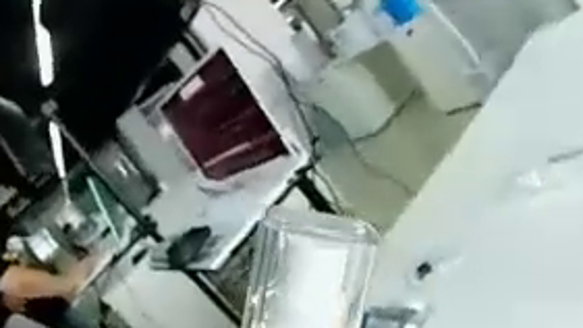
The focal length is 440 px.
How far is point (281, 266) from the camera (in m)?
0.091
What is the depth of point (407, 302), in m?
0.460
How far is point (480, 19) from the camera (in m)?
1.056
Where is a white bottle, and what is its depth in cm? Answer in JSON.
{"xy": [312, 258], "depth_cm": 9.0}
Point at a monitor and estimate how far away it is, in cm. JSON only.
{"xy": [229, 133], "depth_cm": 82.4}
